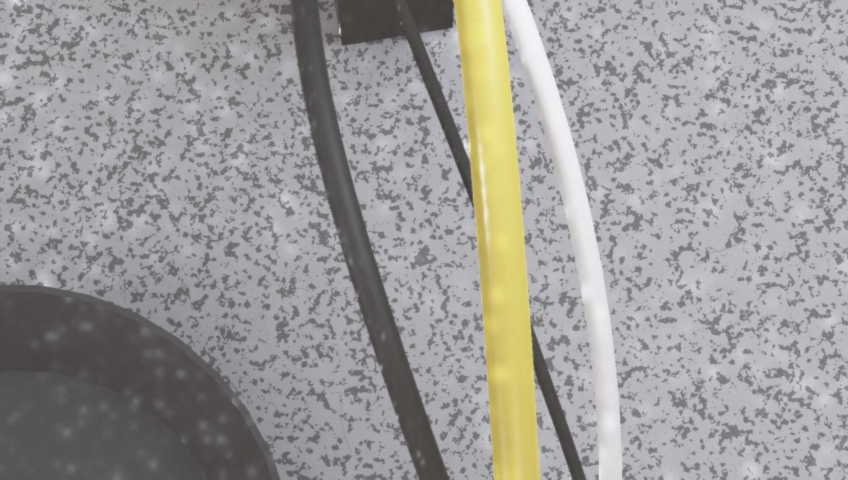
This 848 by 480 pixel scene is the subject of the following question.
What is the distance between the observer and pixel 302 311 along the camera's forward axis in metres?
0.943

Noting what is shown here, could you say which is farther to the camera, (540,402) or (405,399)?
(540,402)

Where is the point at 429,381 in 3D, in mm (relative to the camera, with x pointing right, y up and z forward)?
(2, -60, 934)

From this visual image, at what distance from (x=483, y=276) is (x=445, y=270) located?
31.6 cm

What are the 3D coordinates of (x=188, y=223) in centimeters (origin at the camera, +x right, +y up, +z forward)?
(-10.3, 0.7, 95.4)

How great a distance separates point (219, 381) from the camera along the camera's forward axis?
2.913 feet

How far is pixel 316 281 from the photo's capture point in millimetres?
947

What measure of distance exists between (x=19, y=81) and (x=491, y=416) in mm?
405

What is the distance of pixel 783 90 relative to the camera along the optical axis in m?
0.972

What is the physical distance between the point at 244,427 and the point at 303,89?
23.4 centimetres

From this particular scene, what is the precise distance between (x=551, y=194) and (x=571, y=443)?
0.875 ft

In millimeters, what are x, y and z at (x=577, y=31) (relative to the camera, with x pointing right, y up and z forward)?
(69, 93, 980)

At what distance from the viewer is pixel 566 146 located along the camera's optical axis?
70.5cm

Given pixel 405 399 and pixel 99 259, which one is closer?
pixel 405 399

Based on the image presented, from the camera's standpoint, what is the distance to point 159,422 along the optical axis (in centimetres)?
92.5

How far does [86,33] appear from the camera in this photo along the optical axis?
979mm

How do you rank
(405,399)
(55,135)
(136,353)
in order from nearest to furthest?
(405,399)
(136,353)
(55,135)

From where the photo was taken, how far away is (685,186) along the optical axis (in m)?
0.959

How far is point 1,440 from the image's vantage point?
3.027ft

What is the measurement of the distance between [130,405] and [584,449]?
0.193 m

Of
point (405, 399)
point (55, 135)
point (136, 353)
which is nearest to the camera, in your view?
point (405, 399)

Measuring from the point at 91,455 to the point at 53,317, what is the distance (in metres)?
0.062
